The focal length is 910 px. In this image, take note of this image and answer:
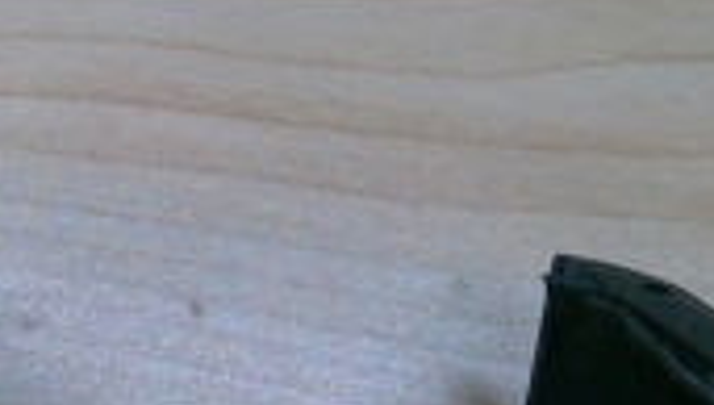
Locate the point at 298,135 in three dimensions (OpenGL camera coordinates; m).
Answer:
(-0.008, 0.009, -0.127)

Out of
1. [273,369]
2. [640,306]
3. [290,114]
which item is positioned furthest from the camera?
[290,114]

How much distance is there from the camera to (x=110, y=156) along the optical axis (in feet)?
0.391

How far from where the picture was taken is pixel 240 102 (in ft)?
0.421

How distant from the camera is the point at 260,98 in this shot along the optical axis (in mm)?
129

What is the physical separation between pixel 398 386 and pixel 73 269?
4.2cm

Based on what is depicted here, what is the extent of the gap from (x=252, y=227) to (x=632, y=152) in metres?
0.054

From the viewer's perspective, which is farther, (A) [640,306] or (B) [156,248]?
(B) [156,248]

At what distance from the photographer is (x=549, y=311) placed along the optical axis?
0.092 m

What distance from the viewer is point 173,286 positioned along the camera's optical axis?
0.111 meters

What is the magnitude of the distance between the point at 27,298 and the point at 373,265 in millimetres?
44

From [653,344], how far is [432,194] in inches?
1.94

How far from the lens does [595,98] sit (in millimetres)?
141

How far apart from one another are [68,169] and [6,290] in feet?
0.064

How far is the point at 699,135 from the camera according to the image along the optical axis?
0.140m

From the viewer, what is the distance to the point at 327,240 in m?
0.119

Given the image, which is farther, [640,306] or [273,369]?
[273,369]

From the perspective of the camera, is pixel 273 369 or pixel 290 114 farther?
pixel 290 114

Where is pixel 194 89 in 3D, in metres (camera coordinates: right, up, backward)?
(-0.023, 0.016, -0.128)

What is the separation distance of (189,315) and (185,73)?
0.038 m

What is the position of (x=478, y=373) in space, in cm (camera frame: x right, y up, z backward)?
(1.4, -2.1, -11.3)

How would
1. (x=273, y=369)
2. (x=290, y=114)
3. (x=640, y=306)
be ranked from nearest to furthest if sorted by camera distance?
1. (x=640, y=306)
2. (x=273, y=369)
3. (x=290, y=114)

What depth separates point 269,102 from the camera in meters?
0.129
